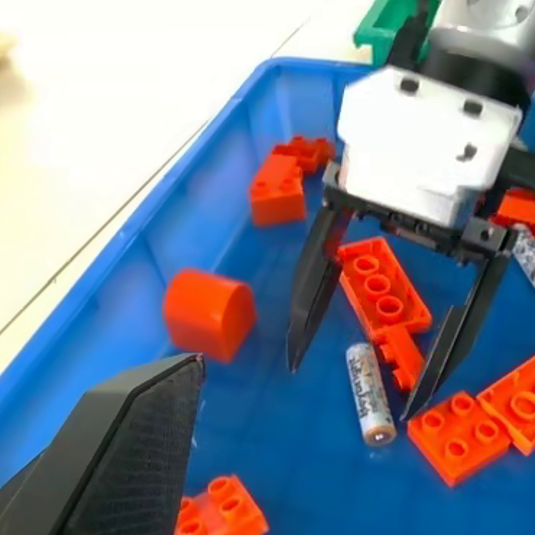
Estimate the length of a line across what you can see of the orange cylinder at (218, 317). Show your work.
Physical span ~ 4.2 cm
Opposite edges: (164, 302), (253, 328)
Span in the image = sqrt((253 - 164)**2 + (328 - 302)**2) = 93 px
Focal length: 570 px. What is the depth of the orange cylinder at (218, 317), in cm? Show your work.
Depth = focal length * physical span / span in the image = 570 * 4.2 / 93 = 25.7 cm
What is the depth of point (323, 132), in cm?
35.7
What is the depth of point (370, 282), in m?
0.271
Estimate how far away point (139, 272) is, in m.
0.239
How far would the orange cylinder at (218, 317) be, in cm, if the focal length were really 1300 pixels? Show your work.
Depth = focal length * physical span / span in the image = 1300 * 4.2 / 93 = 58.7 cm
